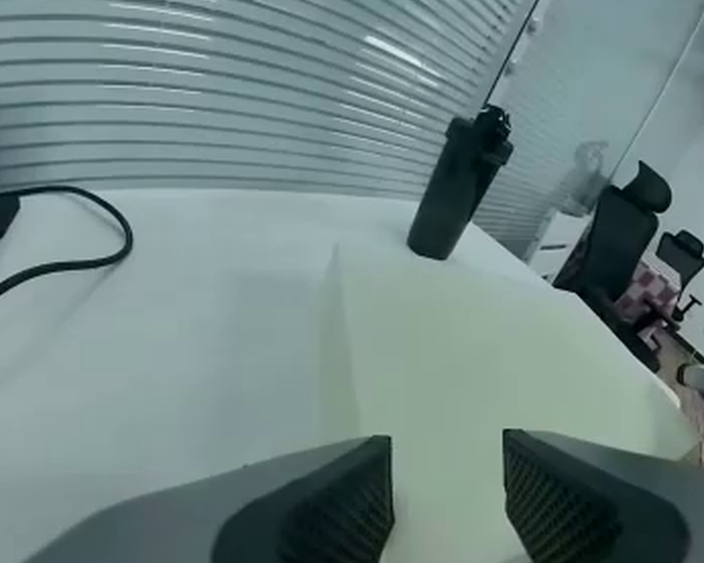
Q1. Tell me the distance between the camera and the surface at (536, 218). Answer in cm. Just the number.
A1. 90.6

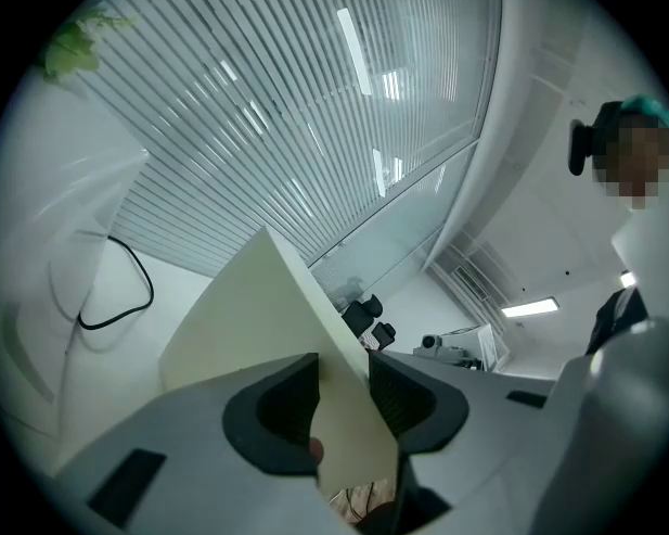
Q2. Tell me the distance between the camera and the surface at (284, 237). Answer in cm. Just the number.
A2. 56.9

